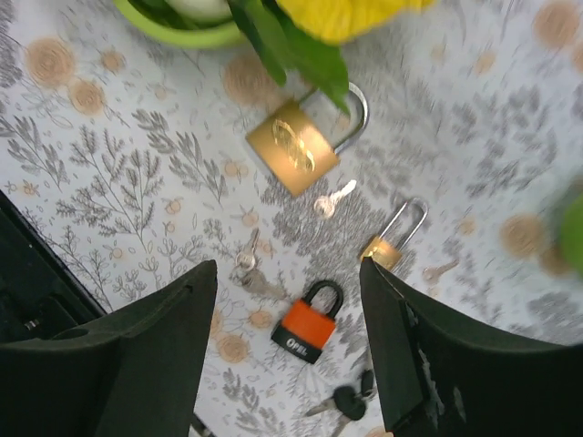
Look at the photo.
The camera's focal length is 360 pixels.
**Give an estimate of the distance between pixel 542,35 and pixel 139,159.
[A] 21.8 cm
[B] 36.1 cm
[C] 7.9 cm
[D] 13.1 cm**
[B]

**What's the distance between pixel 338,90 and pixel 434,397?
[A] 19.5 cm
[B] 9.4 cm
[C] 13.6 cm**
[A]

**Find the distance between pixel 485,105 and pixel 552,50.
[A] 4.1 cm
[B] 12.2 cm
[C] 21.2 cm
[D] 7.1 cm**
[D]

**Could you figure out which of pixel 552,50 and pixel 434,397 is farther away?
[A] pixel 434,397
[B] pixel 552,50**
[B]

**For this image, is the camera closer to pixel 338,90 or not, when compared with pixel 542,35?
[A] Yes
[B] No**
[A]

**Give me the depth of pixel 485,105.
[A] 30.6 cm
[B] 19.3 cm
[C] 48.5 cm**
[A]

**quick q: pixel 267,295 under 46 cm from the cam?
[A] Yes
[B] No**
[A]

